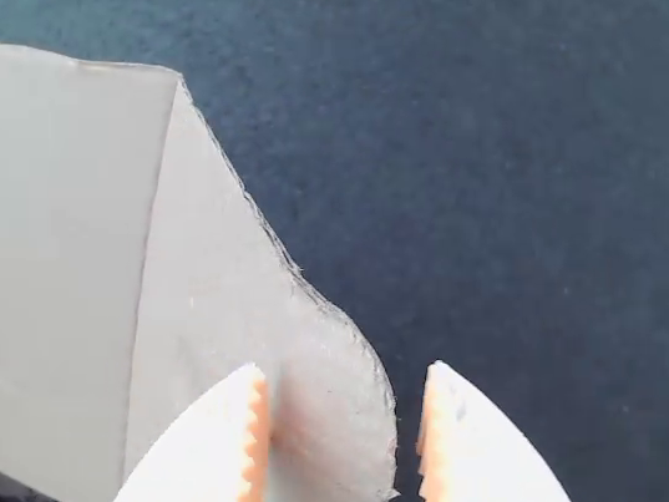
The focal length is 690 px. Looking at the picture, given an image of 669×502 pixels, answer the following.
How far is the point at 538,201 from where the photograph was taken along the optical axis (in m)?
0.324

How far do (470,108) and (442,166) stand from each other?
41mm

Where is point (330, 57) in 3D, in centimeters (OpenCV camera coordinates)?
(-0.2, -10.5, 36.1)

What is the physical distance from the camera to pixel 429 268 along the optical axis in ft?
1.013

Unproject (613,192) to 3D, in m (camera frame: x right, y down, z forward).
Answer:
(0.144, -0.031, 0.328)

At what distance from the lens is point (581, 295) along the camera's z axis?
30.4 centimetres

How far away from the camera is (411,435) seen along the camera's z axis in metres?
0.275

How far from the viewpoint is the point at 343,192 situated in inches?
12.77

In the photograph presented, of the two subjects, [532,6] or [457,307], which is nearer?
[457,307]

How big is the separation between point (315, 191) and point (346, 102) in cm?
5.5

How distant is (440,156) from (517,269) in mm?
69

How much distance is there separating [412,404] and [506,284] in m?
0.071

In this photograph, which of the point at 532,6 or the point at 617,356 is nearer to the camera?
the point at 617,356

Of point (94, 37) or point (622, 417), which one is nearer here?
point (622, 417)

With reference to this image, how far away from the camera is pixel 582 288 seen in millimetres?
305

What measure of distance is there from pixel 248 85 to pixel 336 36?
0.059 m

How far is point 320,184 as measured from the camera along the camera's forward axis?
32.6 centimetres

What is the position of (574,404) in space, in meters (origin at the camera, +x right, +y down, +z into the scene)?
(0.106, 0.067, 0.281)

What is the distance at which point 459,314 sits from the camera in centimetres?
29.9

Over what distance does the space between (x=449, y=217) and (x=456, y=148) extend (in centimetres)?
4.0

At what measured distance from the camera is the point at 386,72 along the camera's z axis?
0.357m
